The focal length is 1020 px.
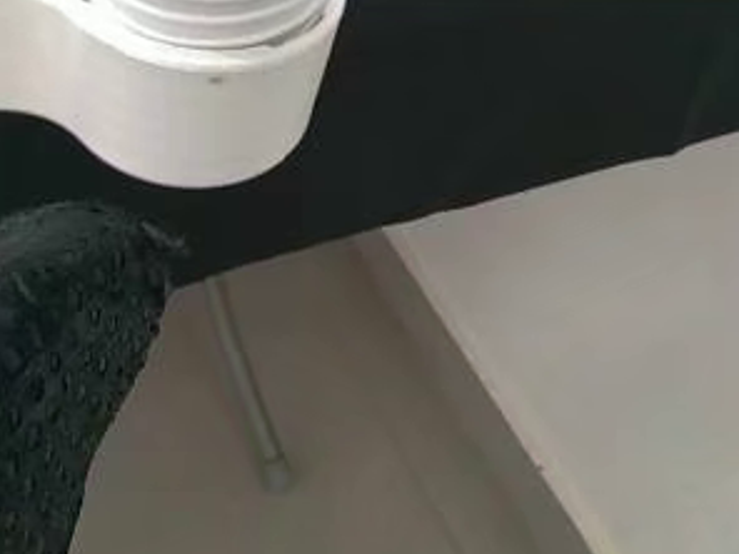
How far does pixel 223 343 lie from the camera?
36.44 inches

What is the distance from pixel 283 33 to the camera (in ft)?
0.656

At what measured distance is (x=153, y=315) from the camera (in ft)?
0.330

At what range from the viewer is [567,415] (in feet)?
2.919

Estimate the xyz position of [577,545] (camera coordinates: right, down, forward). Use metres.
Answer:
(0.178, 0.228, 0.901)

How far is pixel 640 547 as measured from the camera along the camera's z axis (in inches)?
33.91

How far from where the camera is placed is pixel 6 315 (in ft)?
0.233

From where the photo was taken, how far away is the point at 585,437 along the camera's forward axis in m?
0.879

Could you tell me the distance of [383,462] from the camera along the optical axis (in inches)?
35.64

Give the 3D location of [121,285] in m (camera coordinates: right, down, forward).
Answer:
(-0.022, 0.001, 0.090)

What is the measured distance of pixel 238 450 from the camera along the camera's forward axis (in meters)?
0.888

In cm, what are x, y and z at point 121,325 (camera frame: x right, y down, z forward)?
(-2.2, 0.4, 9.1)
